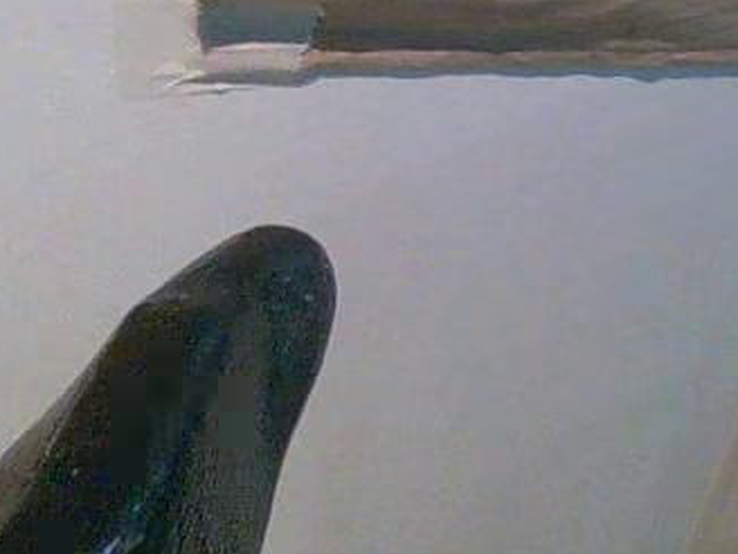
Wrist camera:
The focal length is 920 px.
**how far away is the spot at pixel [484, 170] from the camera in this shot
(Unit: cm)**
approx. 43.4cm

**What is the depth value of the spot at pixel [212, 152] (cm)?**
approx. 40.8cm

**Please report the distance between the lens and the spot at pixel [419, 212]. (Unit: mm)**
approx. 447mm

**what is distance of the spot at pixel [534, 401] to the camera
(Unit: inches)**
approx. 22.2in

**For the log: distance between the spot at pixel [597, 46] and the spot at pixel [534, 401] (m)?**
approx. 0.248m

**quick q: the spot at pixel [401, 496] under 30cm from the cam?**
no

